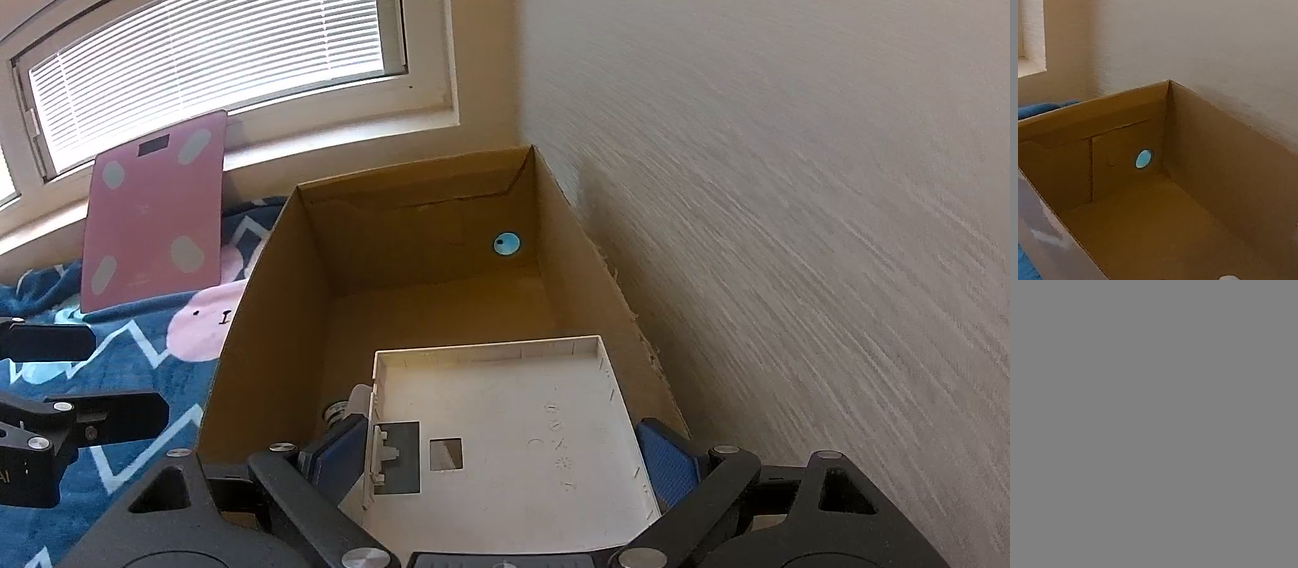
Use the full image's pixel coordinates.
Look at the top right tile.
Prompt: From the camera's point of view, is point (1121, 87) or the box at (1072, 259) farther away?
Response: point (1121, 87)

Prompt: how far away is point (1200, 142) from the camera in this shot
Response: around 444 millimetres

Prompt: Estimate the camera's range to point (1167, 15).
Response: around 484 millimetres

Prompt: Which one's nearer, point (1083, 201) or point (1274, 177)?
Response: point (1274, 177)

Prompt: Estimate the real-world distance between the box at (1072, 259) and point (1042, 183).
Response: around 165 millimetres

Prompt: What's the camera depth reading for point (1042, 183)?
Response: around 393 millimetres

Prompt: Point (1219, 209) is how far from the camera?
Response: around 446 millimetres

